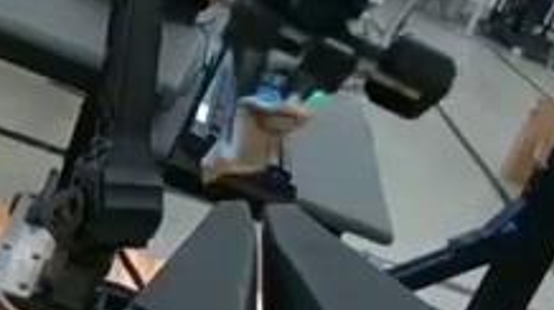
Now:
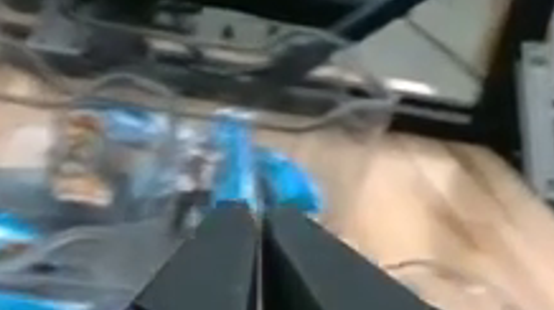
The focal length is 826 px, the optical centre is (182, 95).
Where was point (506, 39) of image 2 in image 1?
out of view
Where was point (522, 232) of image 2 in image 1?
out of view
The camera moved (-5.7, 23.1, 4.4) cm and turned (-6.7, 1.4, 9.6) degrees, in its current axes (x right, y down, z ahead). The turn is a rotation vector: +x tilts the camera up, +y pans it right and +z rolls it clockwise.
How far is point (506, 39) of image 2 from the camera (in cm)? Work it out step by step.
Match in image 1: out of view, so can't triangulate
Depth ≈ 73.2 cm
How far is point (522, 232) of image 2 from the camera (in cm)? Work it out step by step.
Match in image 1: out of view, so can't triangulate
Depth ≈ 51.3 cm
